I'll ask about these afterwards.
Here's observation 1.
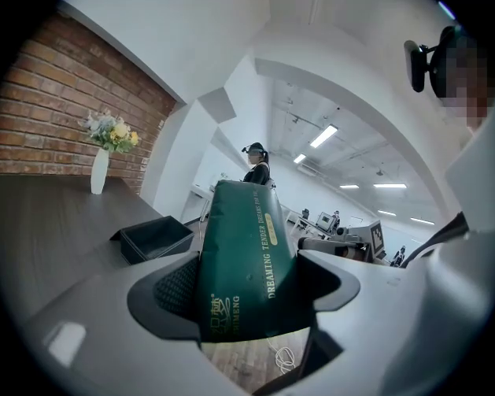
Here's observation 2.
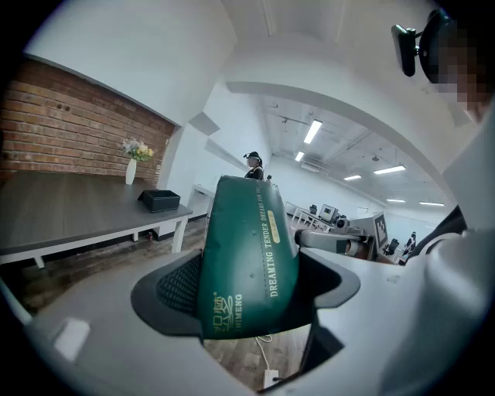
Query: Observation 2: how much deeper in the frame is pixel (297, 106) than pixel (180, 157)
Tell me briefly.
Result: Something like 103.6 centimetres.
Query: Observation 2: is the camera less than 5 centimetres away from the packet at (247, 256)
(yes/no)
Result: No.
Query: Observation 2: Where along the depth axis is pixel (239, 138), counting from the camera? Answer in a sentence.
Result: It's about 229.3 centimetres away.
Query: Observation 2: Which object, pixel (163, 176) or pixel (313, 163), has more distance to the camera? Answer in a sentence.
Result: Pixel (313, 163) is the more distant one.
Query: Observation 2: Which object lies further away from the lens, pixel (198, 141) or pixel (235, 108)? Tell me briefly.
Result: Farther: pixel (235, 108)
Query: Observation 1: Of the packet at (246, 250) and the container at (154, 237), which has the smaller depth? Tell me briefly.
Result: the packet
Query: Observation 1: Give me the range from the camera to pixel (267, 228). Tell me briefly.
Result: Around 11.0 centimetres.
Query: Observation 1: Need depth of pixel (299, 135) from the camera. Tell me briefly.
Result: Around 332.6 centimetres.
